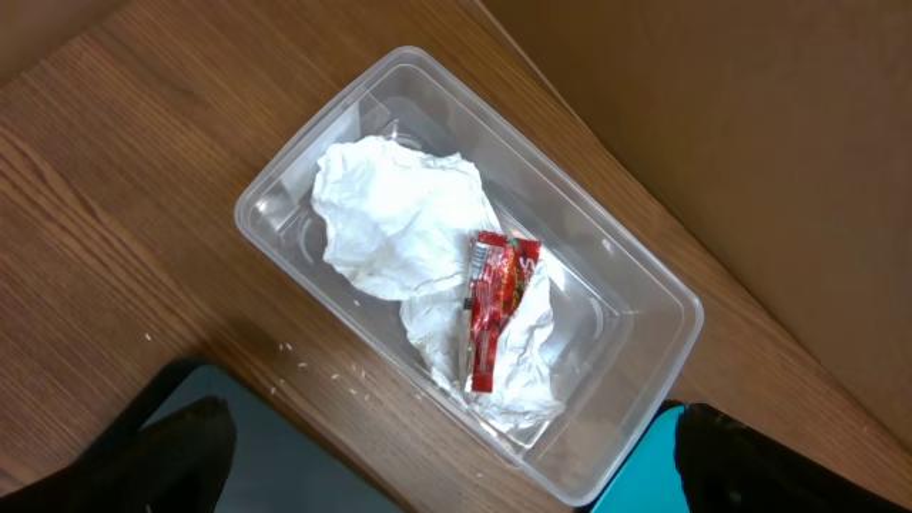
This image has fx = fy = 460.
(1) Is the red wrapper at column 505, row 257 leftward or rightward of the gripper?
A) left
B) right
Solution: B
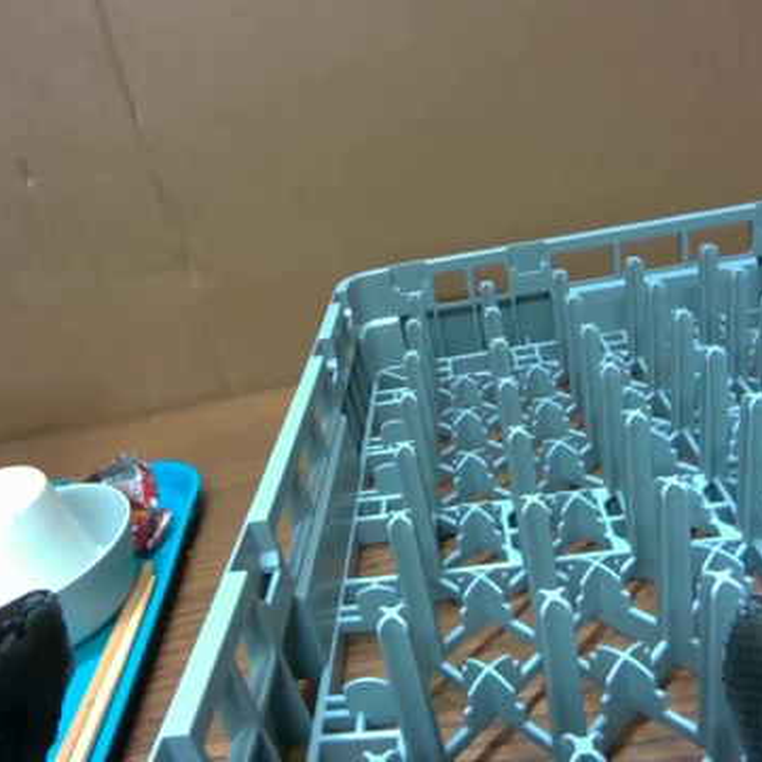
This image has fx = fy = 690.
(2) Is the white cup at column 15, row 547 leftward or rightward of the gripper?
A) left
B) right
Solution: A
